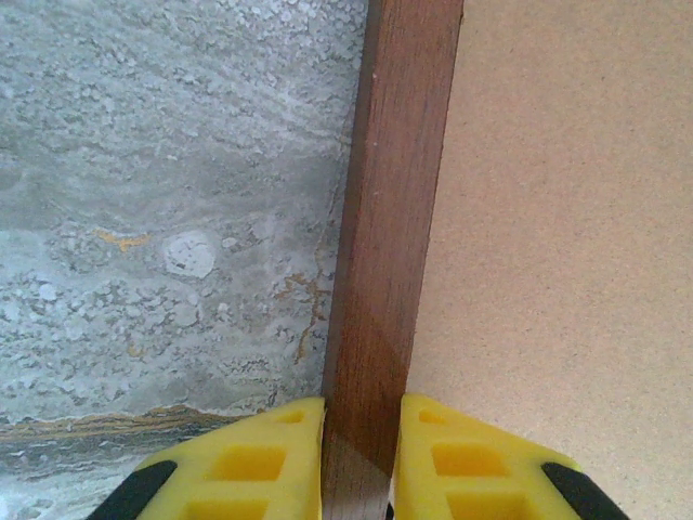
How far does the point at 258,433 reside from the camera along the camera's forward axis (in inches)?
2.85

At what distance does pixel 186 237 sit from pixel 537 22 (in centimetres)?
9.4

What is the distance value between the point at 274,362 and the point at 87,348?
40 millimetres

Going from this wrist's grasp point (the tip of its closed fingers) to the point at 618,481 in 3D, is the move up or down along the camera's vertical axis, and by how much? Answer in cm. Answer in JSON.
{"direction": "down", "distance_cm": 3.1}

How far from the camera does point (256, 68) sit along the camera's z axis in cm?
8.7

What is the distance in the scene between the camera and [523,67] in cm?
9.9

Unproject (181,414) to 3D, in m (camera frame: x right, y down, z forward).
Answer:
(-0.038, 0.035, 0.095)

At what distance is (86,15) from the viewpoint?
0.264 ft

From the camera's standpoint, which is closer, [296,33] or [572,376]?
[296,33]

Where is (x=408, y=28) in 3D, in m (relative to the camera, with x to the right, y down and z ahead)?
(0.011, -0.044, 0.080)

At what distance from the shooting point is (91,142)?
0.275 feet

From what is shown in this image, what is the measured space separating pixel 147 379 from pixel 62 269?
0.03m

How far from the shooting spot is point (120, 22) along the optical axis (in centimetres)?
8.2

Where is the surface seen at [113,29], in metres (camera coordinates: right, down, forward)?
(-0.046, -0.045, 0.082)

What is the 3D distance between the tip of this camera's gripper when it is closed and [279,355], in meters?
0.02

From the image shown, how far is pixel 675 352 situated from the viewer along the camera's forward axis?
4.75 inches

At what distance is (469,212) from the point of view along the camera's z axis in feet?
0.33

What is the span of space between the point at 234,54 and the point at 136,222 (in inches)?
1.57

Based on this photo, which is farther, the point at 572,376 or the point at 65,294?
the point at 572,376

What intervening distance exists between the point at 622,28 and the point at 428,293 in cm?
8.0

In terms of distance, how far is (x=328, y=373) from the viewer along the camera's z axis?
9.0 centimetres

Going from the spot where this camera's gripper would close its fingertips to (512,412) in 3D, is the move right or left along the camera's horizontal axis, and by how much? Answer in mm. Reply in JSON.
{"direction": "right", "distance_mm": 41}

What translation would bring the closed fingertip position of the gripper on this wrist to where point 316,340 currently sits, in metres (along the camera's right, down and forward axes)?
(-0.009, -0.017, 0.005)

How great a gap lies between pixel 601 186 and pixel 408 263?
0.06 meters

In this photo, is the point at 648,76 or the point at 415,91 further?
the point at 648,76
